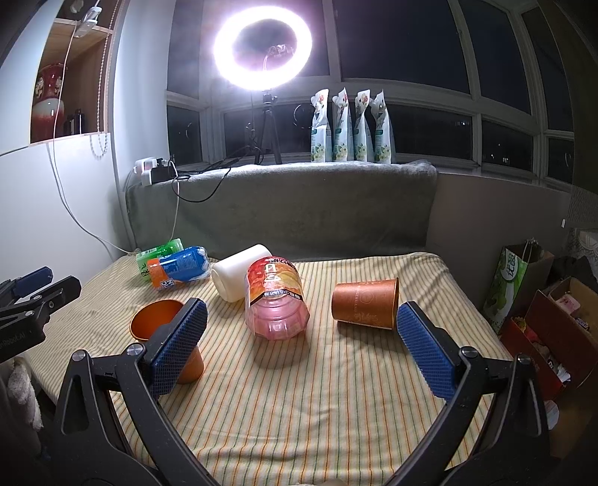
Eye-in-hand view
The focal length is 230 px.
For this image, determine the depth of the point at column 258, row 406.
about 18.7cm
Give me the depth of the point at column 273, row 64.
about 49.2cm
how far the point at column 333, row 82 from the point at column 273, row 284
about 118.9cm
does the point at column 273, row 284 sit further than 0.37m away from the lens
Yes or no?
no
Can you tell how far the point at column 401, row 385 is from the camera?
about 19.3cm
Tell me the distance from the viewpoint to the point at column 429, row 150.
about 112.8cm
